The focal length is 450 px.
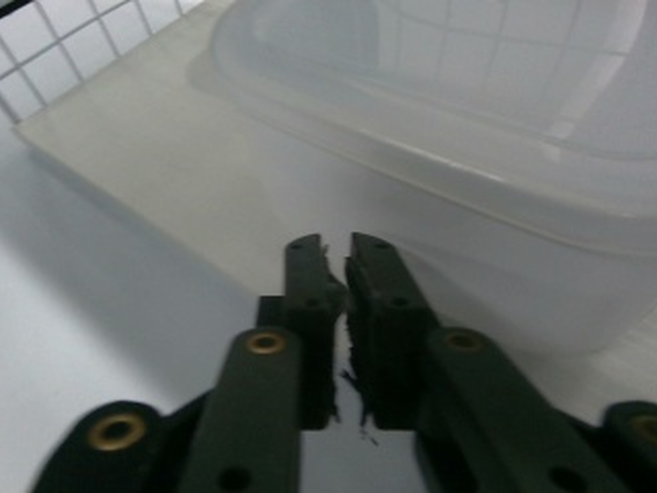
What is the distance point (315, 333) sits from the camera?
0.253 ft

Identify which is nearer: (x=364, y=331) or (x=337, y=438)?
(x=364, y=331)

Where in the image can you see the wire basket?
(52, 50)

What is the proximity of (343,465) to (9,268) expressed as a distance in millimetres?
157

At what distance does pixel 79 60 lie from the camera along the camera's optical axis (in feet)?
0.892

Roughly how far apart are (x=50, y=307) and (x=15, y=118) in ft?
0.389

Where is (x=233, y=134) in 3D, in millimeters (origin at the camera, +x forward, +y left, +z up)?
(190, 41, 48)

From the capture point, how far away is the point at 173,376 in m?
0.143

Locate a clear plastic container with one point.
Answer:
(524, 173)

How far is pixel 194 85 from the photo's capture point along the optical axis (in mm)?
213

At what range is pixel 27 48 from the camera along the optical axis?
28.9cm

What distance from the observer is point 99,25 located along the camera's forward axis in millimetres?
297

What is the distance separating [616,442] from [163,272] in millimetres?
150

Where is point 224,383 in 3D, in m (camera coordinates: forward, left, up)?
(0.062, 0.015, -0.019)

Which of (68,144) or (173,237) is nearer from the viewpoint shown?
(173,237)

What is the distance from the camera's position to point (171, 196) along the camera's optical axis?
0.171 metres

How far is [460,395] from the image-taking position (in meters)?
0.062

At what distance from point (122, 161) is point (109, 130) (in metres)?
0.026
